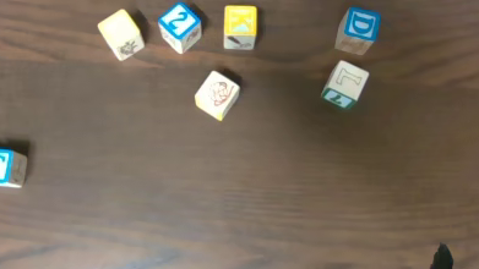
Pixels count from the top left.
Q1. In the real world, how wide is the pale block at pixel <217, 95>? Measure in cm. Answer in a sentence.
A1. The width of the pale block at pixel <217, 95> is 3.2 centimeters.

